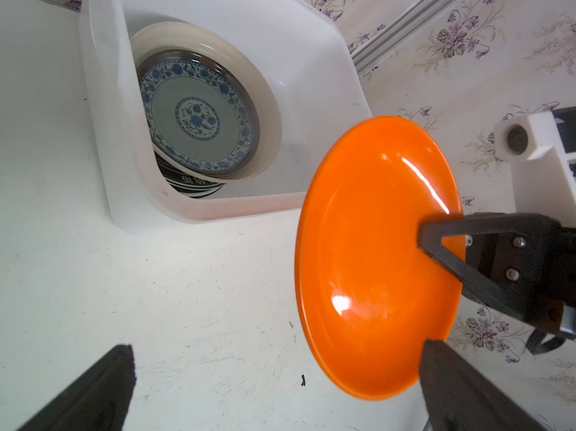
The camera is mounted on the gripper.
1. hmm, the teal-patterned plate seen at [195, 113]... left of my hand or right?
Left
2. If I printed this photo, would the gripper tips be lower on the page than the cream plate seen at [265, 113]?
Yes
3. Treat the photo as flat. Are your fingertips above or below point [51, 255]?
Below
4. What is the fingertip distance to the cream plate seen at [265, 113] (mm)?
352 millimeters
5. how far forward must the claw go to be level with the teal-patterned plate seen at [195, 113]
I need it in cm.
29.0 centimeters
